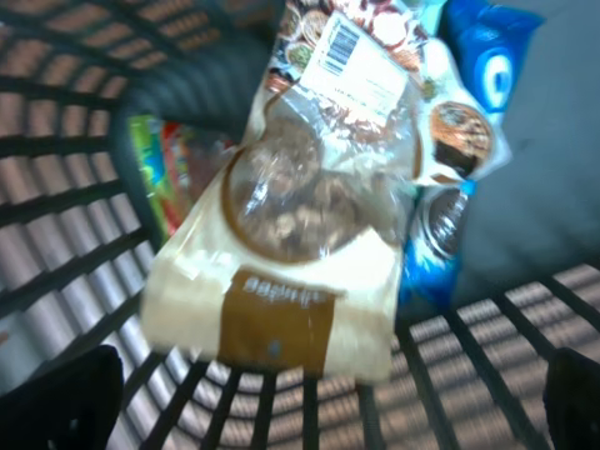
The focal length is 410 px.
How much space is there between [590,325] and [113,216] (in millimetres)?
298

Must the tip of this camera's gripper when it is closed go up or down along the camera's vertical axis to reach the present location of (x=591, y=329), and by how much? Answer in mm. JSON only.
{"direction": "down", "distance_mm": 27}

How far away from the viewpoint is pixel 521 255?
28.0cm

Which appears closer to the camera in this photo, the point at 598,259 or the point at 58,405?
the point at 58,405

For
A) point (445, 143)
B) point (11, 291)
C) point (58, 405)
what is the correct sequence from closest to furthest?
point (58, 405) < point (11, 291) < point (445, 143)

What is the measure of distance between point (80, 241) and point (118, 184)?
0.173ft

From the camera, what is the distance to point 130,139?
27.3 centimetres

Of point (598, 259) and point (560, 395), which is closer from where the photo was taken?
point (560, 395)

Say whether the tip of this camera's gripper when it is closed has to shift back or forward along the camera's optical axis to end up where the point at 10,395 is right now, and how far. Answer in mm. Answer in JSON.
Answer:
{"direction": "back", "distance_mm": 24}

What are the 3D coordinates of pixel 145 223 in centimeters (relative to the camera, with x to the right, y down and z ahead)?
(-10.4, -0.1, 28.3)

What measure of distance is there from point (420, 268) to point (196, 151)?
16.9cm

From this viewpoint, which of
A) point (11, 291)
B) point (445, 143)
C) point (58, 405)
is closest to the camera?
point (58, 405)

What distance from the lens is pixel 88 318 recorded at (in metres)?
0.23

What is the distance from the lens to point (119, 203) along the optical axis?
27.1 cm

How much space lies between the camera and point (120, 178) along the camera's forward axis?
0.907ft

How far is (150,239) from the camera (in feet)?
0.94

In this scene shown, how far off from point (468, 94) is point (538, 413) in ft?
0.62

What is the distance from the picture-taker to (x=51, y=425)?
73mm

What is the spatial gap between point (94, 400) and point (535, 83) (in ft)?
0.97

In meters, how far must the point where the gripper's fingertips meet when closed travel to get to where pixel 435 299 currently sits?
0.20

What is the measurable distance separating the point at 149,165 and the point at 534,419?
262 mm

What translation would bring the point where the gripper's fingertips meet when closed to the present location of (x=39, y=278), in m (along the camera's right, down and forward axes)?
(-0.132, -0.008, 0.111)

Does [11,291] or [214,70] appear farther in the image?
[214,70]

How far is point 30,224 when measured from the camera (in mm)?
208

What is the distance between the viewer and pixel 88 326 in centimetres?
22.3

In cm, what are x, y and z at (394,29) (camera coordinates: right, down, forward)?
(5.7, -11.7, 23.9)

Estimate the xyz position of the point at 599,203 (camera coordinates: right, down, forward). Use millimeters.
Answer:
(210, -15, 269)
